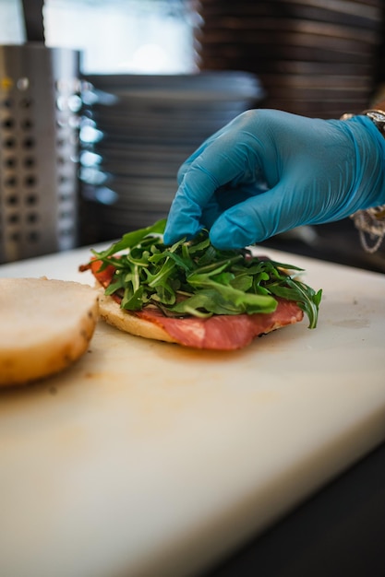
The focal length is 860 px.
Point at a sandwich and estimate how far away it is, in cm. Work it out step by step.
Pixel: (196, 291)
Edges: (79, 269), (318, 308)
Span in pixels = sqrt((318 - 79)^2 + (308 - 269)^2) = 242 px
True span: about 13.8 cm
Depth = focal length * true span / span in pixels = 860 * 13.8 / 242 = 49.0 cm
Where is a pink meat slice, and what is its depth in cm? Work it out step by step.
Pixel: (224, 326)
Edges: (139, 317), (302, 317)
Span in pixels = 302 - 139 = 163 px
True span: about 8.8 cm
Depth = focal length * true span / span in pixels = 860 * 8.8 / 163 = 46.4 cm
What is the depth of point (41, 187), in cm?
69.5
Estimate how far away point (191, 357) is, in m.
0.470
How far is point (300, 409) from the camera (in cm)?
43.1
